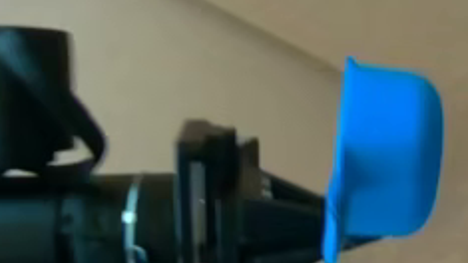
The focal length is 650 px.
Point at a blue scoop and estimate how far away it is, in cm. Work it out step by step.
Position in the image: (383, 186)
Endpoints: (375, 236), (399, 71)
Size in pixels = √((399 − 375)² + (236 − 71)²) = 167 px
True size ≈ 7.6 cm
Distance = focal length × true size ÷ size in pixels = 650 × 7.6 ÷ 167 = 29.6 cm
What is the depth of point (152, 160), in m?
0.872
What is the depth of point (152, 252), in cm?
28.9
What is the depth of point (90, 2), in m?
0.873
